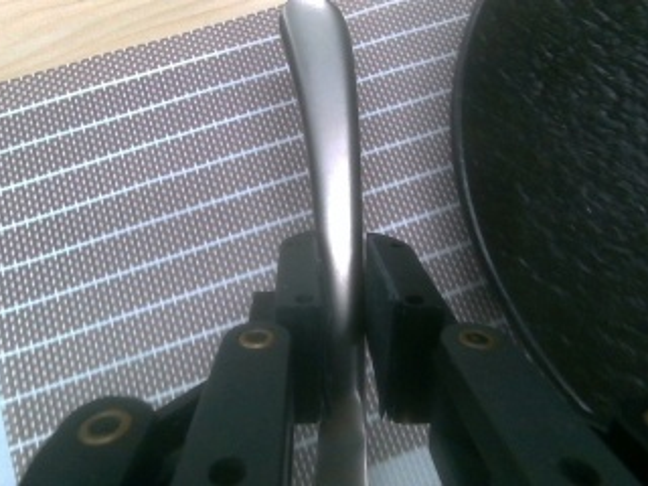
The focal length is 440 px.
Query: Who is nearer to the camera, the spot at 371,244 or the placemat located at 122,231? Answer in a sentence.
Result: The spot at 371,244 is closer to the camera.
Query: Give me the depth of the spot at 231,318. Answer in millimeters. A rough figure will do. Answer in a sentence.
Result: Its depth is about 130 millimeters.
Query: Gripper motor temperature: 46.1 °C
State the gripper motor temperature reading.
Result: 46.1 °C
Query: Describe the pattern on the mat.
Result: It has pale parallel stripes over a fine woven, speckled texture.
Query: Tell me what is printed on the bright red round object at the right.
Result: The round object at the right is black, not red, and no print is visible on it.
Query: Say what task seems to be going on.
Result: Gripping a piece of cutlery
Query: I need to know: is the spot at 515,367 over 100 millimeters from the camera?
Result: No
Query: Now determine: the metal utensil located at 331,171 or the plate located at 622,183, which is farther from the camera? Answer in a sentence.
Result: I'd go with the plate.
